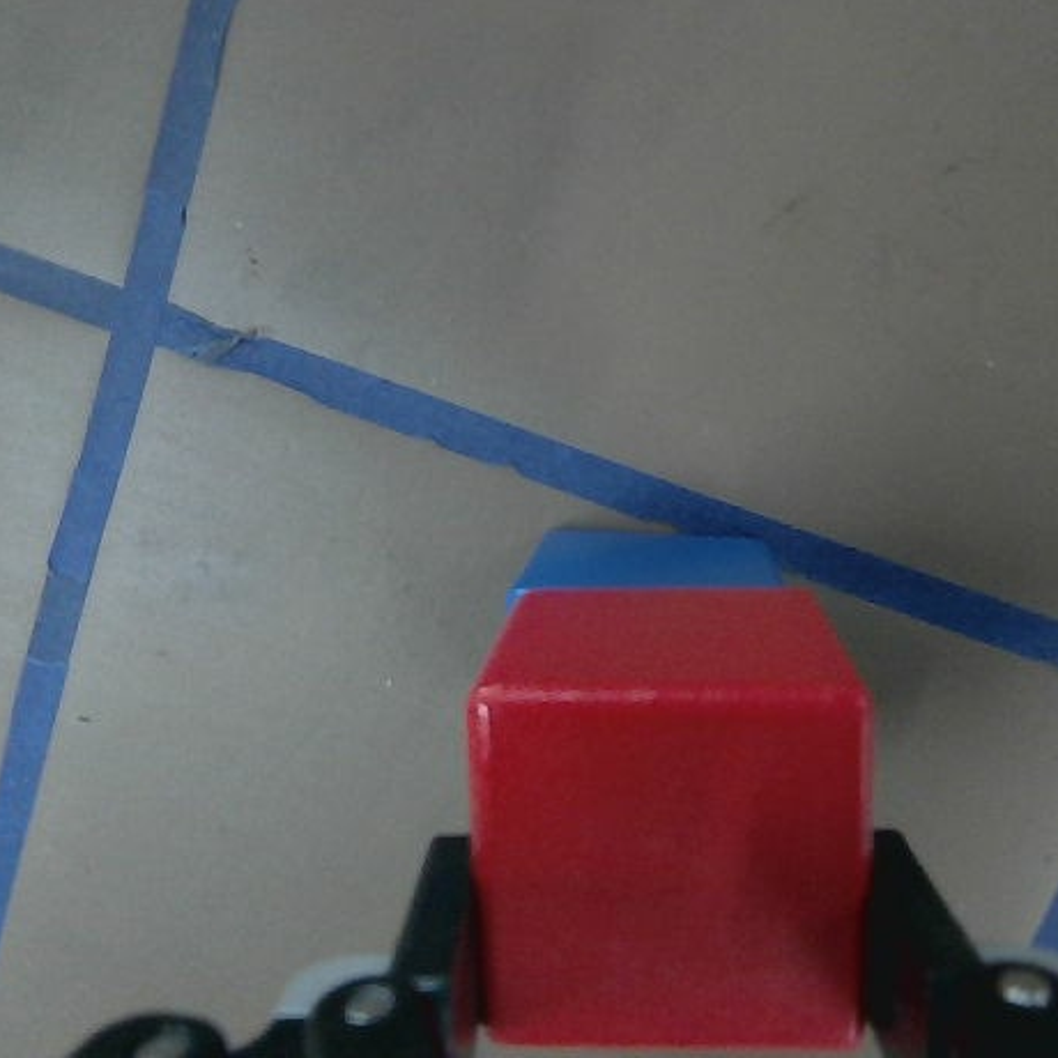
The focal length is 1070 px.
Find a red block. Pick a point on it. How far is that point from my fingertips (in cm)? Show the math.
Where the fingertips would meet: at (662, 891), depth ≈ 16.0 cm
Red block: at (668, 737), depth ≈ 13.3 cm
Forward = object depth - fingertip depth = 13.3 - 16.0 = -2.7 cm
Right of the fingertips ≈ -0.1 cm
Down from the fingertips ≈ -2.9 cm
Distance = √(forward² + right² + down²) = √((-2.7)² + (-0.1)² + (-2.9)²) = 4.0 cm
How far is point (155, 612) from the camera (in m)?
0.243
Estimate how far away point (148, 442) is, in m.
0.236
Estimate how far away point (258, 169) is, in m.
0.223
